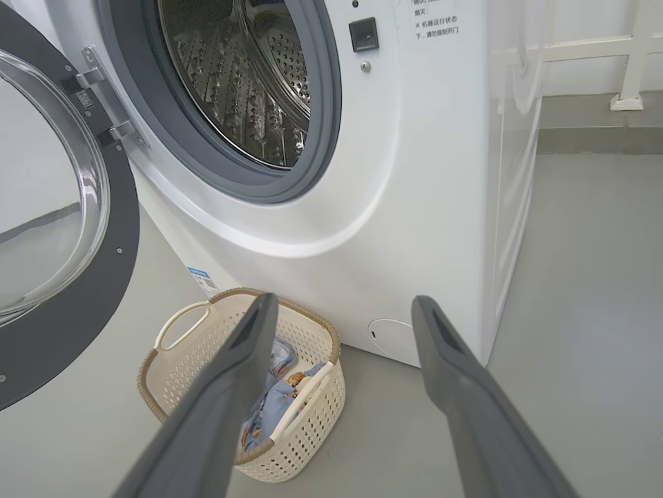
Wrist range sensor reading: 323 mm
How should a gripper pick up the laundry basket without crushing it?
Grasp it gently by one of its handles and lift it slowly, keeping it level.
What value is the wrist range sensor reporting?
The wrist range sensor is reporting 323 mm.
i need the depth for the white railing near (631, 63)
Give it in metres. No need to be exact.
approximately 0.79 metres
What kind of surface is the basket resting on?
A smooth grey floor
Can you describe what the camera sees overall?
A white front-loading washing machine stands with its round door wide open, showing a metal drum. Below it, a cream-coloured perforated basket with a brown rim holds some blue fabric. Two grey gripper fingers reach in from the bottom of the view.
